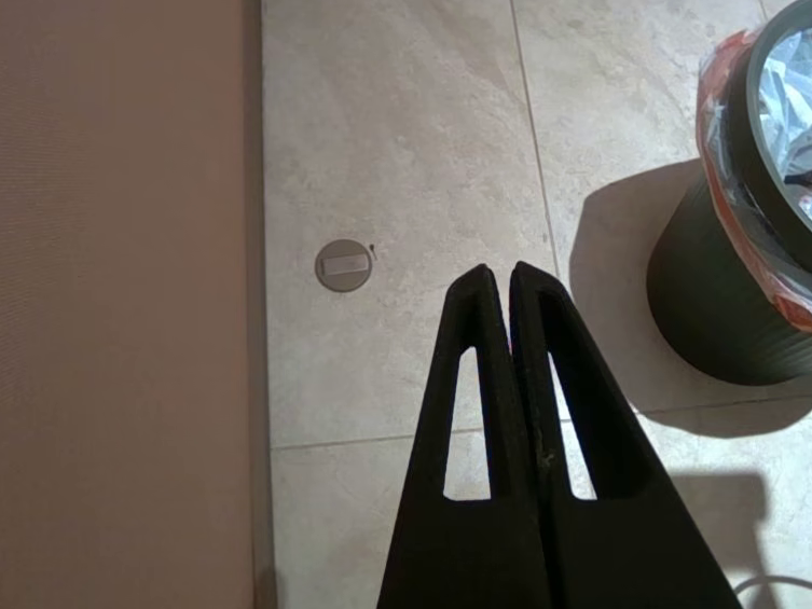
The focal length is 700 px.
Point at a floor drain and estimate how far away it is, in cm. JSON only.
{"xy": [341, 260], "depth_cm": 73.2}
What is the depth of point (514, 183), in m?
0.778
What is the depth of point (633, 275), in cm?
73.6
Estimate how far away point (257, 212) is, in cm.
71.2
